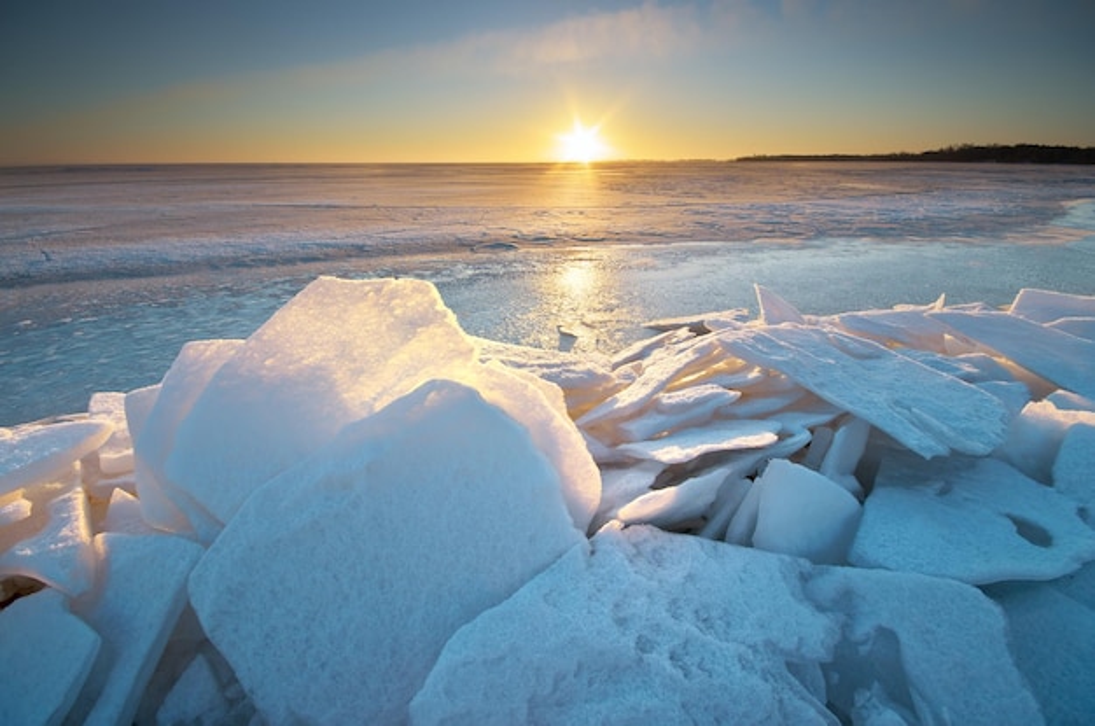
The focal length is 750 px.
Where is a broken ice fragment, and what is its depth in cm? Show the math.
Location: (880, 389)
Opposite edges: (719, 333), (1003, 438)
Size in pixels = √((1003 - 719)² + (438 - 333)²) = 303 px
Physical size ≈ 61.9 cm
Depth = focal length × physical size / size in pixels = 750 × 61.9 / 303 = 153.2 cm
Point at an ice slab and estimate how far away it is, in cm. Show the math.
Location: (312, 383)
Opposite edges: (168, 478), (438, 296)
Size in pixels = √((438 - 168)² + (478 - 296)²) = 326 px
Physical size ≈ 56.5 cm
Depth = focal length × physical size / size in pixels = 750 × 56.5 / 326 = 130.0 cm
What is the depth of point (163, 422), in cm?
128.5
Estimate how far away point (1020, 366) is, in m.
1.79
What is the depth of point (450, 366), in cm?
136.7
